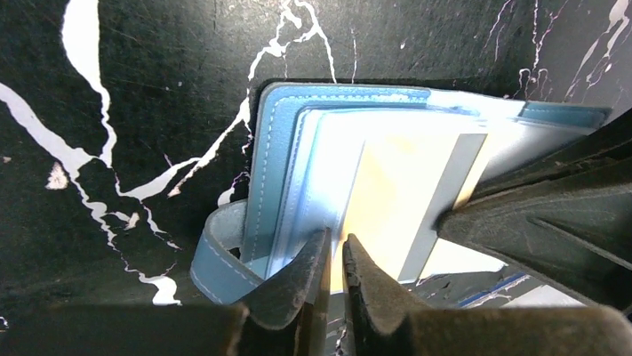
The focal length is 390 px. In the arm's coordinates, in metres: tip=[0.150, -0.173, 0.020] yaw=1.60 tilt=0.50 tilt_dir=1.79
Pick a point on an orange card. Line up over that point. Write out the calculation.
Orange card: at (388, 194)
Going straight down, the gripper lands at: (323, 219)
Gap right in the picture ≈ 0.022 m
Gap up in the picture ≈ 0.013 m
Picture right, in the arm's axes = (cos(yaw), sin(yaw)) = (cos(1.60), sin(1.60)) = (-0.029, 1.000)
Picture up, in the arm's axes = (-sin(yaw), cos(yaw)) = (-1.000, -0.029)
Move = gap right × picture right + gap up × picture up = 0.022 × (-0.029, 1.000) + 0.013 × (-1.000, -0.029) = (-0.014, 0.022) m
New position = tip + move = (0.150, -0.173) + (-0.014, 0.022) = (0.136, -0.151) m
Distance to move = √((-0.014)² + 0.022²) = 0.026 m
Lined up before moving (within 0.02 m)? 0.026 ≥ 0.02, so no
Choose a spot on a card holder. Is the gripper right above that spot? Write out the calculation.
Card holder: at (276, 149)
Going straight down, the gripper lands at: (323, 219)
Gap right in the picture ≈ -0.017 m
Gap up in the picture ≈ 0.046 m
Picture right, in the arm's axes = (cos(yaw), sin(yaw)) = (cos(1.60), sin(1.60)) = (-0.029, 1.000)
Picture up, in the arm's axes = (-sin(yaw), cos(yaw)) = (-1.000, -0.029)
Move = gap right × picture right + gap up × picture up = -0.017 × (-0.029, 1.000) + 0.046 × (-1.000, -0.029) = (-0.046, -0.018) m
New position = tip + move = (0.150, -0.173) + (-0.046, -0.018) = (0.104, -0.191) m
Distance to move = √((-0.046)² + (-0.018)²) = 0.049 m
Lined up (within 0.02 m)? 0.049 ≥ 0.02, so no
